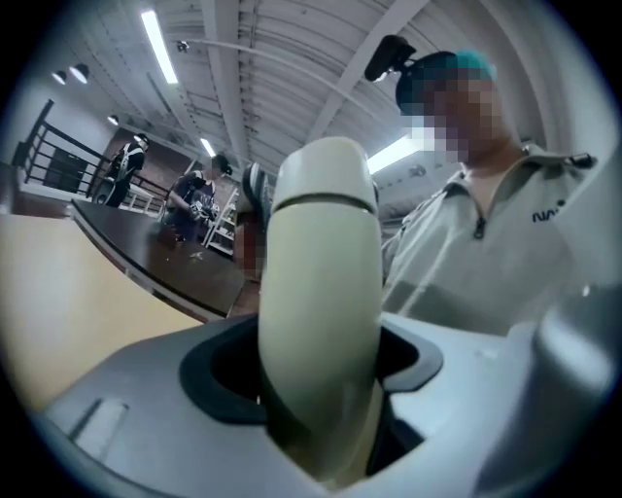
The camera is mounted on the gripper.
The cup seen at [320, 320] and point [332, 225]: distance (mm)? 41 millimetres.
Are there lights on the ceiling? Yes, there are lit lights on the ceiling.
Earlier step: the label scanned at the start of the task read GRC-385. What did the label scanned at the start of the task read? The scanned label read GRC-385.
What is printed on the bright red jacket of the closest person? The jacket is light grey, not red.
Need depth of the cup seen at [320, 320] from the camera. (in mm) 59 millimetres.
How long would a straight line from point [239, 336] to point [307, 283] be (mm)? 49 millimetres.
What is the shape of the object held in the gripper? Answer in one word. Cylindrical
